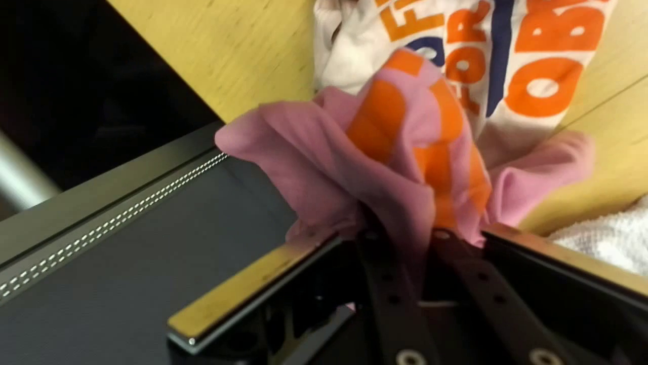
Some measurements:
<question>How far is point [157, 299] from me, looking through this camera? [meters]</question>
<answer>0.306 meters</answer>
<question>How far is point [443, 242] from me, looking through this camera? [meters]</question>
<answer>0.123 meters</answer>
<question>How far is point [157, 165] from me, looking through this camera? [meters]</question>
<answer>0.379 meters</answer>
